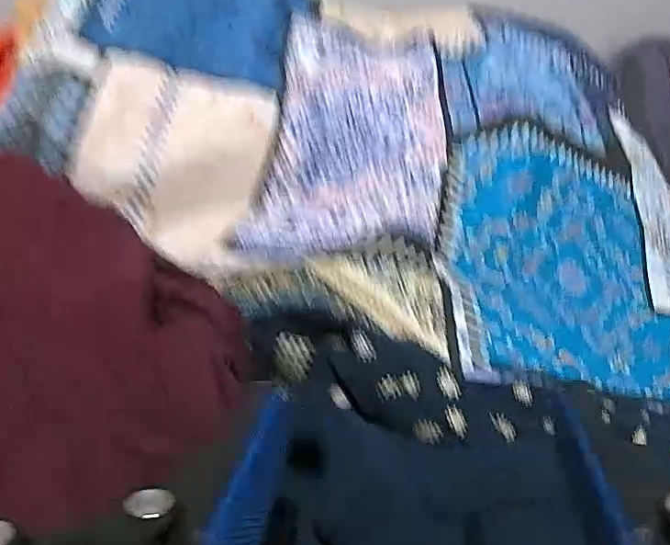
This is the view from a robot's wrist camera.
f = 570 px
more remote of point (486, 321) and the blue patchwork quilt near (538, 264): blue patchwork quilt near (538, 264)
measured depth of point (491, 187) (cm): 44.1
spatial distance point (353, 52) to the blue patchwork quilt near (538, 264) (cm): 29.8
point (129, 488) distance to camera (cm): 15.6
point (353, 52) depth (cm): 56.6
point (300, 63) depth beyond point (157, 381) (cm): 35.8
